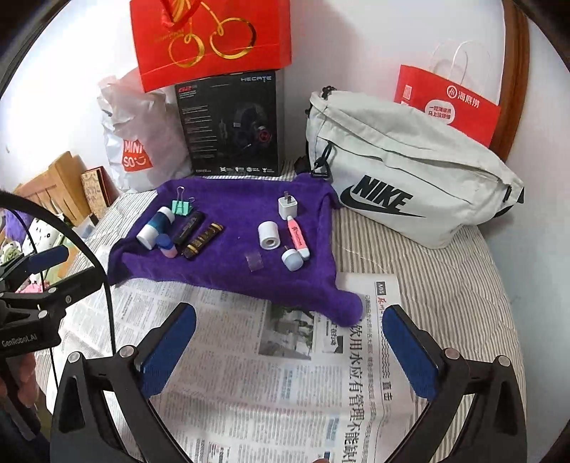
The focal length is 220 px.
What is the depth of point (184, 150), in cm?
42.9
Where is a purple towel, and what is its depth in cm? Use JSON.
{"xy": [238, 204], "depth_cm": 39.4}
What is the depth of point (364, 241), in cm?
34.0
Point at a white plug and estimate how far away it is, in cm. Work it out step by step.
Position in the image: (288, 203)
Edges: (287, 192), (288, 216)
Span in the image = sqrt((288 - 287)**2 + (216 - 192)**2) = 24 px
Physical span ~ 4.0 cm
Distance = focal length * physical span / span in the image = 220 * 4.0 / 24 = 36.7 cm
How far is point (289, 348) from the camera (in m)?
0.23
